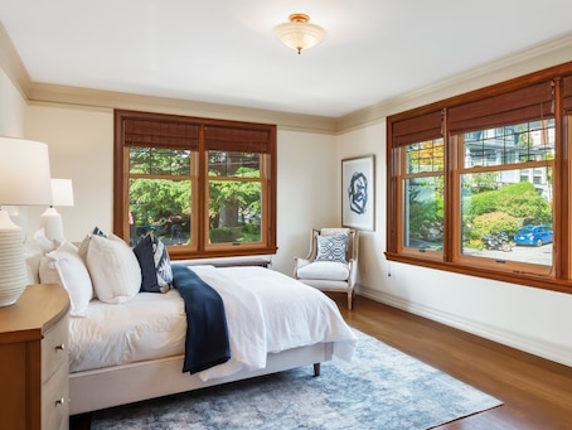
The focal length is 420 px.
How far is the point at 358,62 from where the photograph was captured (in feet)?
12.4

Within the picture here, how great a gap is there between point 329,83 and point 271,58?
3.01ft

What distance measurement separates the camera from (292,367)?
2.96 meters

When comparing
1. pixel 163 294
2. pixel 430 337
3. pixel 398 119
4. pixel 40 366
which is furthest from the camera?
pixel 398 119

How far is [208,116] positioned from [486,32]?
3.46 metres

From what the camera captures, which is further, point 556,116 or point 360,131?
point 360,131

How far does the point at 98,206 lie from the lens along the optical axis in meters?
5.00

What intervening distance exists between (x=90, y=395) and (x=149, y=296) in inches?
27.5

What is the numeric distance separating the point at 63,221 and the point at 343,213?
3461 millimetres

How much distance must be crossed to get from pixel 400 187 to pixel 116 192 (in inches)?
131

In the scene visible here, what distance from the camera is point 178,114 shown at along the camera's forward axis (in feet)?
17.5

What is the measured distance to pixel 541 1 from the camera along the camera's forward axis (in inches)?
101

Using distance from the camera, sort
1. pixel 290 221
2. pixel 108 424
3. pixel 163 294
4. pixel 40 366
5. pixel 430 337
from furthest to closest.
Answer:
pixel 290 221
pixel 430 337
pixel 163 294
pixel 108 424
pixel 40 366

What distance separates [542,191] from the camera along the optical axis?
3.42 metres

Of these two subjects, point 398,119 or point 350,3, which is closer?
point 350,3

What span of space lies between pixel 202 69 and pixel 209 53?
48cm

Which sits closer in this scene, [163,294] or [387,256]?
[163,294]

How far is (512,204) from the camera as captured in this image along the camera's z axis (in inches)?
146

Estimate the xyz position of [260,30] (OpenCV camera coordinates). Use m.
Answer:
(-0.18, -1.36, 3.18)

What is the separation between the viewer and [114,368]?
2509 millimetres

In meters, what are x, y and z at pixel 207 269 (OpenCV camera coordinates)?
(-0.70, 0.49, 3.95)

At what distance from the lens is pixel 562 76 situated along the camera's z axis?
10.4 feet

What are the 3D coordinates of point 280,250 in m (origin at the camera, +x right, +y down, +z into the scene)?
(-0.06, 0.49, 5.88)
